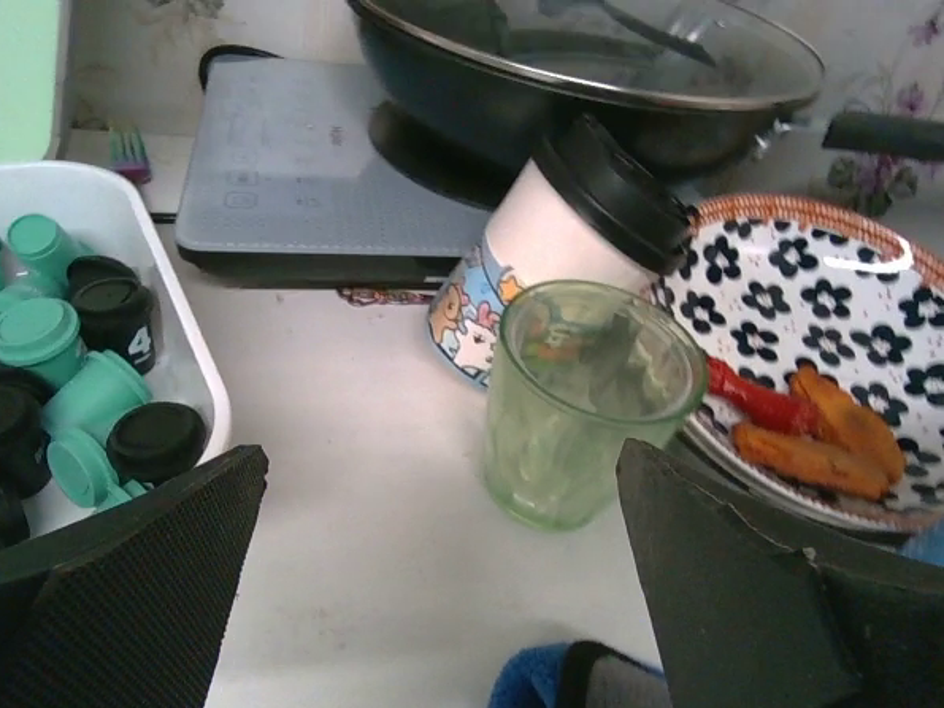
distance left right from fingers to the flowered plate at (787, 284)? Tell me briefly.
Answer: It comes to 0.210 m right.
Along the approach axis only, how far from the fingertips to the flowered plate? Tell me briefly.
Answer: 0.198 m or so.
